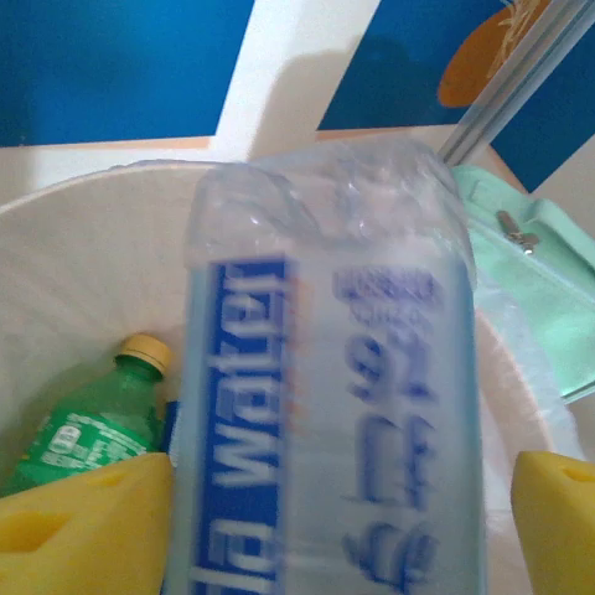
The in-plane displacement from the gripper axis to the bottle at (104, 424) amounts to 12.6 cm left and 10.2 cm down.
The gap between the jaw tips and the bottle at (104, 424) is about 21.1 cm.
